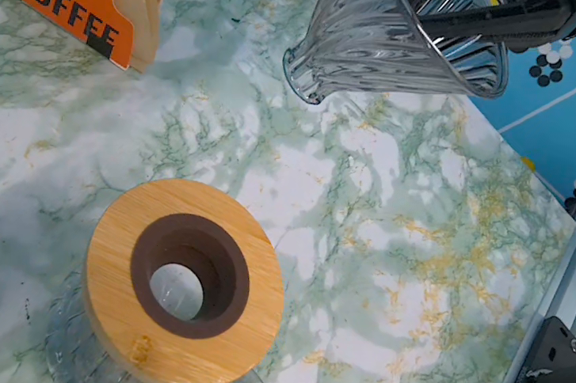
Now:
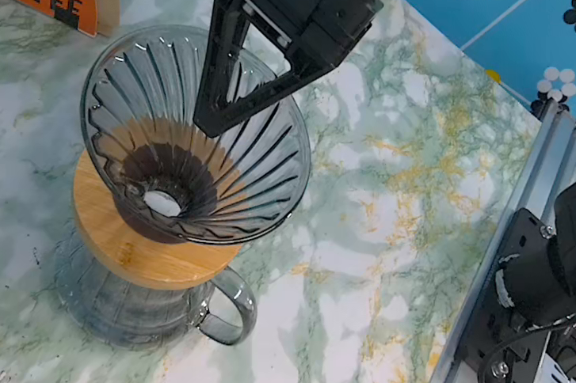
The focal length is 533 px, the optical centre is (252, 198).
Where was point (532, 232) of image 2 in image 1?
[562, 344]
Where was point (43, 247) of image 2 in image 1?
[37, 300]
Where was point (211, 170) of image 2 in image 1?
[244, 255]
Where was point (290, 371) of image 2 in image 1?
out of view
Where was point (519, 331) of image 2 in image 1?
out of view
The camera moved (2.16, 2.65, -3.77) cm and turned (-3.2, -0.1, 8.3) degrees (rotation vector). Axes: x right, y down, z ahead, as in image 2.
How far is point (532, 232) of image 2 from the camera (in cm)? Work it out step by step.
Same point in image 1: (562, 344)
Lens distortion: small, but non-square pixels can throw off triangulation
Depth by eye ≈ 55.2 cm
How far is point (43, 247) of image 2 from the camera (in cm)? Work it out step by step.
Same point in image 1: (37, 300)
Lens distortion: small, but non-square pixels can throw off triangulation
Depth by eye ≈ 36.6 cm
